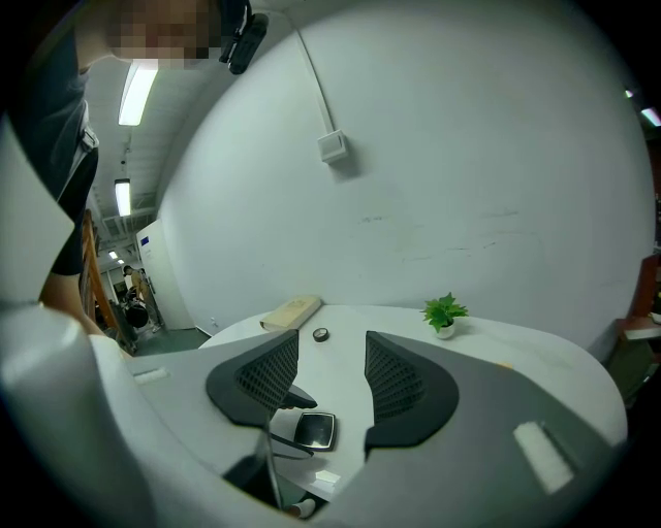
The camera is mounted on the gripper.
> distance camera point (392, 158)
41.1 centimetres
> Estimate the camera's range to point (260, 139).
58.2 centimetres
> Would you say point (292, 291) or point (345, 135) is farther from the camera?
point (292, 291)
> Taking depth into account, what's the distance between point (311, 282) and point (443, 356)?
62.4 centimetres
